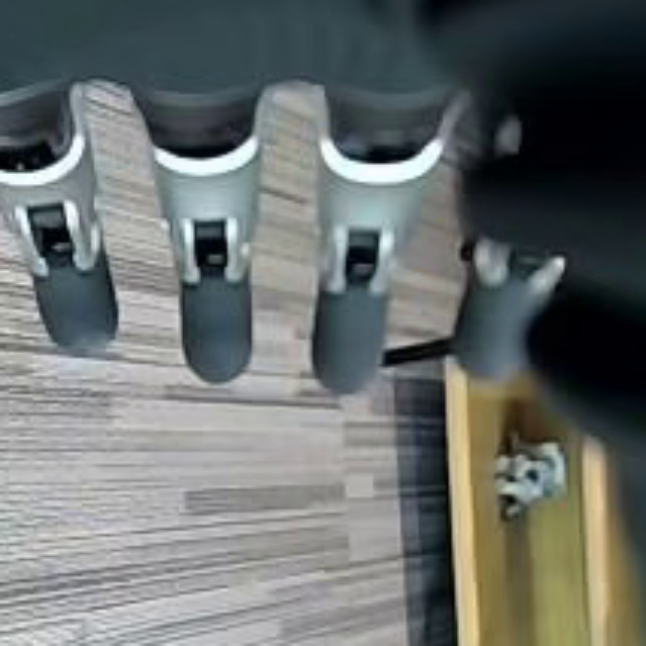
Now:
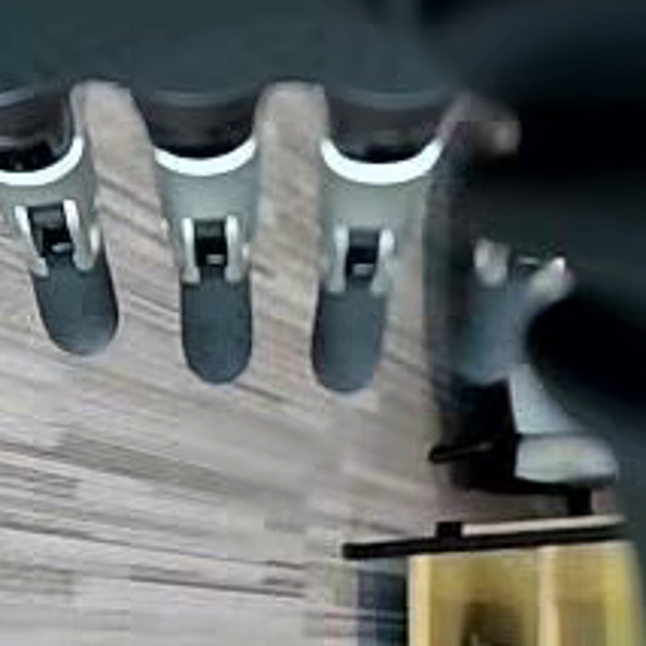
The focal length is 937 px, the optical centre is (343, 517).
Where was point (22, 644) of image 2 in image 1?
[67, 468]
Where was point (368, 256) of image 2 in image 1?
on the gripper
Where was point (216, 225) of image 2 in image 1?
on the gripper
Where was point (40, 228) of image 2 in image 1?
on the gripper
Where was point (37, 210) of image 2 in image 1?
on the gripper
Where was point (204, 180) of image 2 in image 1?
on the gripper
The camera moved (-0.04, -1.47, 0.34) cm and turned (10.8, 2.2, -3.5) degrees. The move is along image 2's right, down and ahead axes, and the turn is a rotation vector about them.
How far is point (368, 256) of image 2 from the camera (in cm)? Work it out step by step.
Same point in image 1: it moves with the camera, so can't triangulate
Depth by eye: about 14.2 cm
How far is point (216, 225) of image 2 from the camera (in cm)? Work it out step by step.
Same point in image 1: it moves with the camera, so can't triangulate
Depth by eye: about 14.7 cm
